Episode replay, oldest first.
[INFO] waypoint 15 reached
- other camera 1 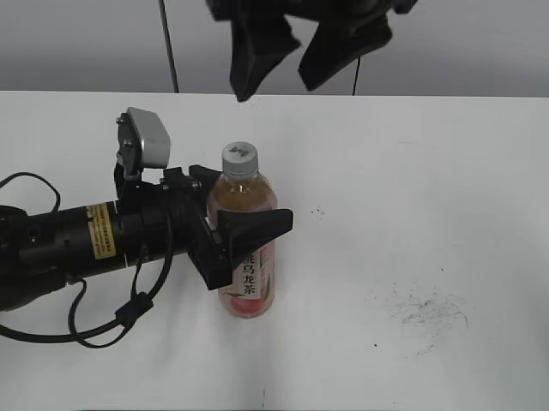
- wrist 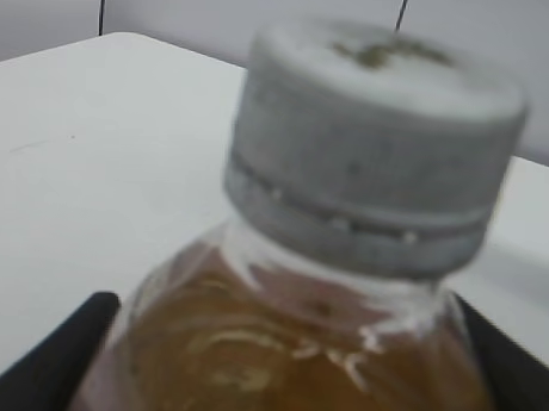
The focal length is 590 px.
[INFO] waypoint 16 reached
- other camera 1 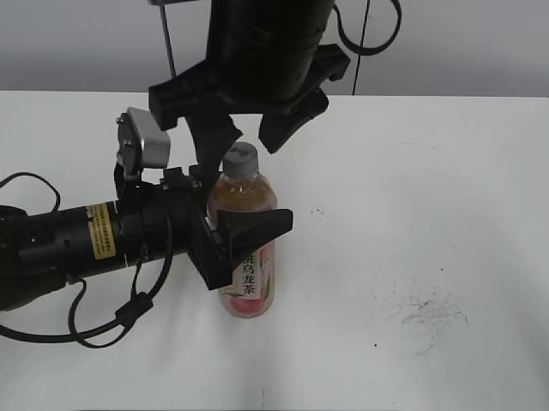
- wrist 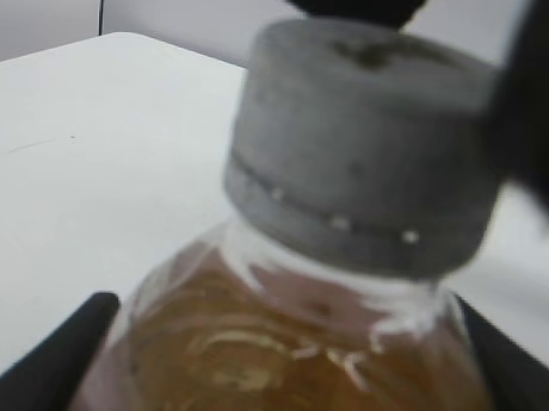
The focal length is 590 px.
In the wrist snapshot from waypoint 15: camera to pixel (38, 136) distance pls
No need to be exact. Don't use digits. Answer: Forty-seven centimetres.
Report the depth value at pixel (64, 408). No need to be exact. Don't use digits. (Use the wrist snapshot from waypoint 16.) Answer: Nine centimetres.
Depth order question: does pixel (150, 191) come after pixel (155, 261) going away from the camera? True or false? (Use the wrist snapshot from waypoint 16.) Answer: True.
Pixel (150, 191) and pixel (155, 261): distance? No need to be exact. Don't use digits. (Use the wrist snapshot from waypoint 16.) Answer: Eight centimetres.
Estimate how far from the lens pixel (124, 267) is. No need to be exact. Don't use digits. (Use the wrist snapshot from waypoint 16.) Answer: Thirty-six centimetres.
